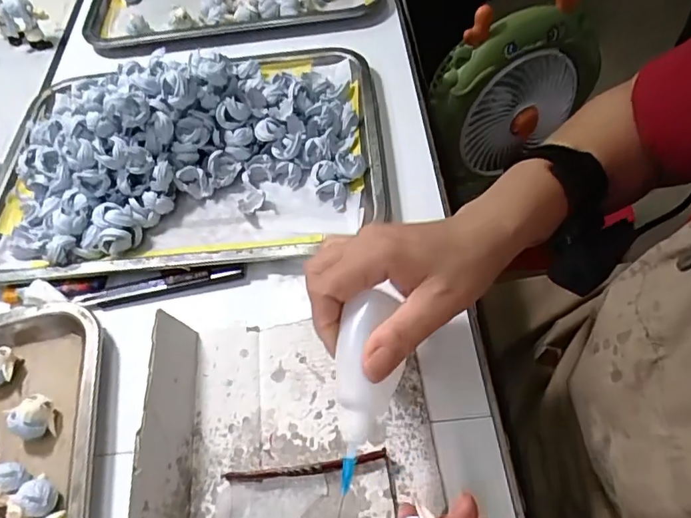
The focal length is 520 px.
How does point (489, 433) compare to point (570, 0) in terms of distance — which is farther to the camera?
point (570, 0)

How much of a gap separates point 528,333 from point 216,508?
29.7 cm

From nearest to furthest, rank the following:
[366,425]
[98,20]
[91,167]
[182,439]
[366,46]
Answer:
[366,425], [182,439], [91,167], [366,46], [98,20]

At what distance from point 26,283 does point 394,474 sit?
313mm

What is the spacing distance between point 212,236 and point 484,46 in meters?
0.347

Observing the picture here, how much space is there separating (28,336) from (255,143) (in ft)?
0.767

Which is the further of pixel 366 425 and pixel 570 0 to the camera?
pixel 570 0

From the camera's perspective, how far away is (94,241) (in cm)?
41.8

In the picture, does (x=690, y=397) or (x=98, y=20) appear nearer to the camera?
(x=690, y=397)

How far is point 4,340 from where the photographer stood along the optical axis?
383mm

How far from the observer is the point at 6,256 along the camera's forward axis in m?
0.426

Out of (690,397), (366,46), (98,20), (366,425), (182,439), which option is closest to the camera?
(690,397)

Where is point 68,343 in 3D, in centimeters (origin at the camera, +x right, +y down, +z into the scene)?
(-20.4, 6.2, 38.3)

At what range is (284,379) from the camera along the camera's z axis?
1.173 ft

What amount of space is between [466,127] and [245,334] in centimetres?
38.9

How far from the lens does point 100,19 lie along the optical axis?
60.3 centimetres

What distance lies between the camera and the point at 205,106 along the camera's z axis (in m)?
0.443

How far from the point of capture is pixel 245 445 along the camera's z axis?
13.12 inches

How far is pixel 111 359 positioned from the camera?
382mm

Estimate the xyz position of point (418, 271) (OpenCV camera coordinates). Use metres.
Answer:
(0.039, 0.007, 0.281)

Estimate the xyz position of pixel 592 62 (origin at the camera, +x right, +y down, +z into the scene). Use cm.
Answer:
(29.2, -23.3, 61.1)

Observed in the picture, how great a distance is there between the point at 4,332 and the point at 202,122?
8.75 inches

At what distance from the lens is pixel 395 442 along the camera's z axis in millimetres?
327
